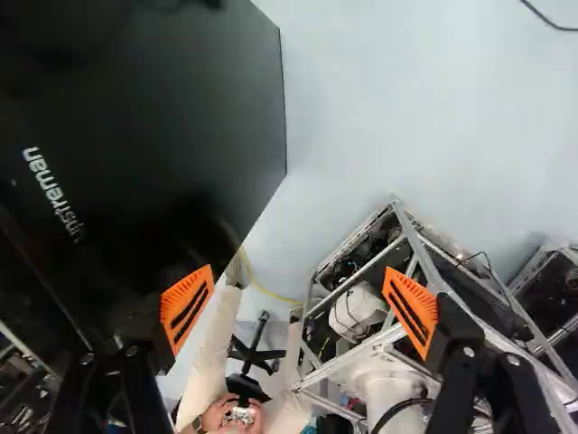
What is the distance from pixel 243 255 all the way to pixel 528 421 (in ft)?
3.738

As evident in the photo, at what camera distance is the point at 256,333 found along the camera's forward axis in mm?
1429

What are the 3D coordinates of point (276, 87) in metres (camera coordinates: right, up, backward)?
(-0.063, 0.428, -0.672)

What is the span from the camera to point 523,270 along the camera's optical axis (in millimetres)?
863

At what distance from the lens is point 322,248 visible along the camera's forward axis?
3.416 ft

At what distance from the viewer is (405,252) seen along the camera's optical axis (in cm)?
59.7

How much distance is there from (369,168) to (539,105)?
53.4 cm

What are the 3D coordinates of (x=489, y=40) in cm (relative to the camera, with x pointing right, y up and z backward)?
(54.6, 52.3, -58.7)

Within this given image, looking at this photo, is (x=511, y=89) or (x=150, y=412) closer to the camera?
(x=150, y=412)

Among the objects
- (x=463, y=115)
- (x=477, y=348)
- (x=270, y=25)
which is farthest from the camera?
(x=463, y=115)

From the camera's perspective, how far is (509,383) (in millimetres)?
88

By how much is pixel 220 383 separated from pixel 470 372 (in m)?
0.951

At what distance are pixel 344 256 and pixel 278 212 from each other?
0.349 metres

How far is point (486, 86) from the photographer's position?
64.2 centimetres

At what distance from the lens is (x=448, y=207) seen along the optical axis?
33.24 inches

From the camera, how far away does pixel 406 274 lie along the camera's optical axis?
19.80 inches

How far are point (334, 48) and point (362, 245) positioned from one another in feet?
2.268

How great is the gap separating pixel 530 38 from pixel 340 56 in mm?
531

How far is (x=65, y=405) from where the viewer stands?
79mm

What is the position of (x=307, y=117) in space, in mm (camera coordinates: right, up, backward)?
(37, 379, -768)

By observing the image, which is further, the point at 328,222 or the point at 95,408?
the point at 328,222

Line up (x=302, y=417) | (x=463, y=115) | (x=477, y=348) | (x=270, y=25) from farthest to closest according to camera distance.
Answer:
1. (x=302, y=417)
2. (x=463, y=115)
3. (x=270, y=25)
4. (x=477, y=348)

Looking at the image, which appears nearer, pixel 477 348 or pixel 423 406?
pixel 477 348
